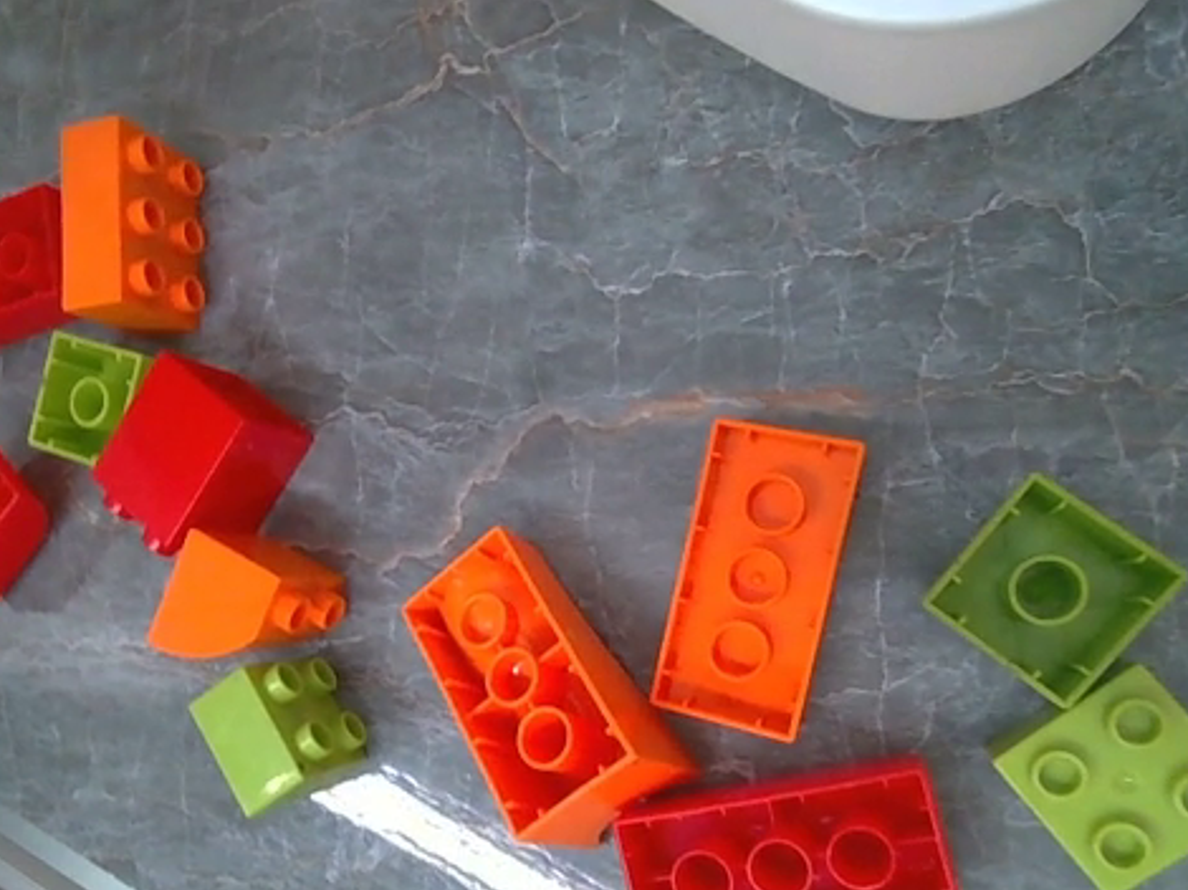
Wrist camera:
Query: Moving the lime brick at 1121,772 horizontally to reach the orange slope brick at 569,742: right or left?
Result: left
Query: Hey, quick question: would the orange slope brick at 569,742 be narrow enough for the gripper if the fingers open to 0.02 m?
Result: no
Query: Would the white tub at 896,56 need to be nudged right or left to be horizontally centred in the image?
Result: left
